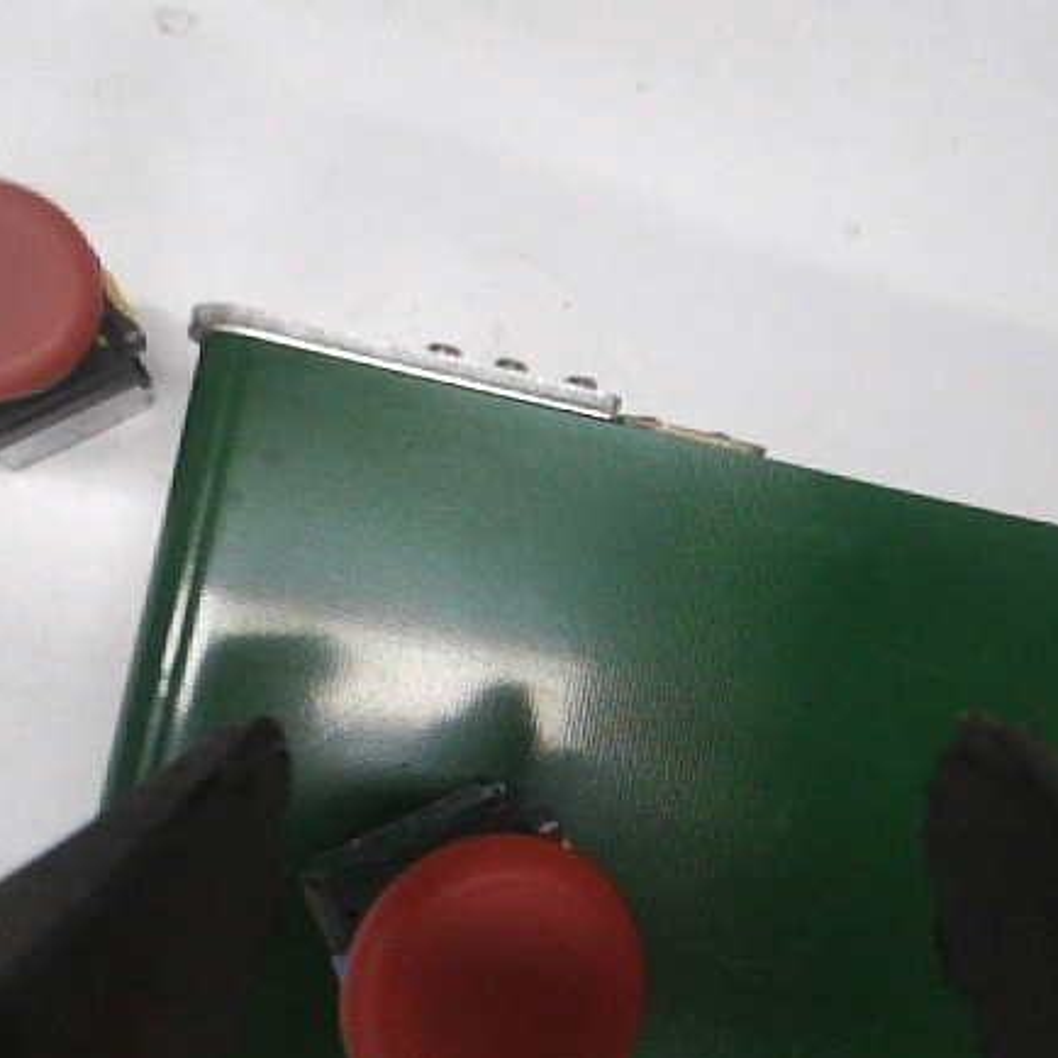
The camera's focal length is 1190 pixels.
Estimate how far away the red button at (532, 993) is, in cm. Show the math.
True size ≈ 4.0 cm
Opposite edges: (340, 993), (647, 993)
Size in the image = 647 - 340 = 307 px
Depth = focal length × true size / size in the image = 1190 × 4.0 / 307 = 15.5 cm
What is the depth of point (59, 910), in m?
0.079
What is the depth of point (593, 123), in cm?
31.3
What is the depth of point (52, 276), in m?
0.207
